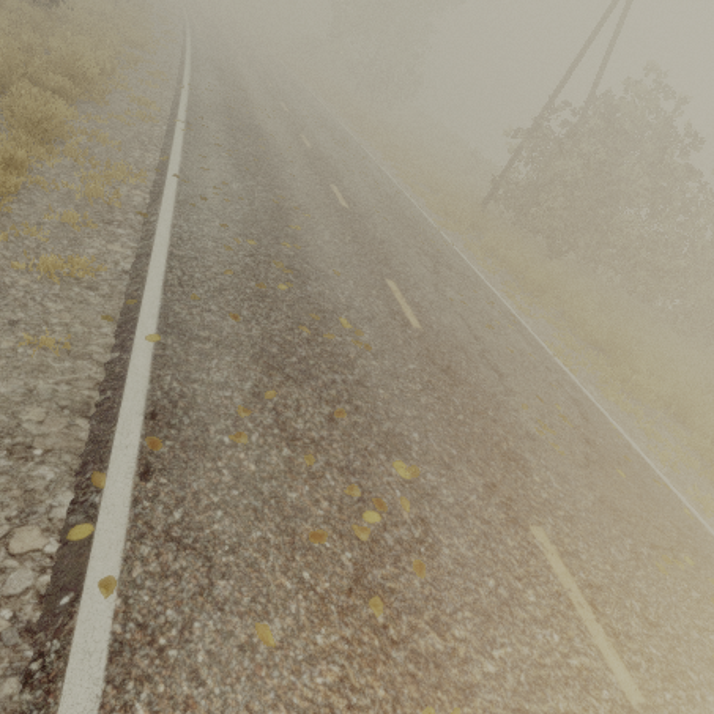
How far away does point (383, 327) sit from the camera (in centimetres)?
703

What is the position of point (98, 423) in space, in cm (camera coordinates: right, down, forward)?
(-193, 48, 394)

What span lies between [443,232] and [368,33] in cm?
3333

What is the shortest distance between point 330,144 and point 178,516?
1626 centimetres

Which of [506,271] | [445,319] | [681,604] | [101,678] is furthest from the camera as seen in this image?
[506,271]

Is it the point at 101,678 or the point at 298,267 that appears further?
the point at 298,267

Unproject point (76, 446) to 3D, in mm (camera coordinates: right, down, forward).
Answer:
(-1978, 626, 3742)

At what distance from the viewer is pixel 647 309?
60.9 feet

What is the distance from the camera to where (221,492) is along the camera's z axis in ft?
12.3

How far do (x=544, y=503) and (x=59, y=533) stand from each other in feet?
14.1

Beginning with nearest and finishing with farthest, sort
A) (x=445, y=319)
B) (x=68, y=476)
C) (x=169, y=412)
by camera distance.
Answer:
(x=68, y=476) → (x=169, y=412) → (x=445, y=319)

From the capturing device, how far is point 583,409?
8035 millimetres

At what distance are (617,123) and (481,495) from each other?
19.0 meters

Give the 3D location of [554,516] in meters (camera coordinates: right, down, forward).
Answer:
(2.02, 1.61, 5.11)

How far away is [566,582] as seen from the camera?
439 cm

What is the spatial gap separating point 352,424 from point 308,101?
24088 mm

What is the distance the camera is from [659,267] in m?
16.7

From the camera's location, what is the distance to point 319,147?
1586cm

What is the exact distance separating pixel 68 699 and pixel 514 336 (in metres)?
8.40

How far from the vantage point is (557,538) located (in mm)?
4839

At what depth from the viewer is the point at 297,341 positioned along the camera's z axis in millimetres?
5794

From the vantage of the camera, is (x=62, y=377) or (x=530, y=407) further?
(x=530, y=407)

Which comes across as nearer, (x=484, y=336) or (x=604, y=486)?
(x=604, y=486)
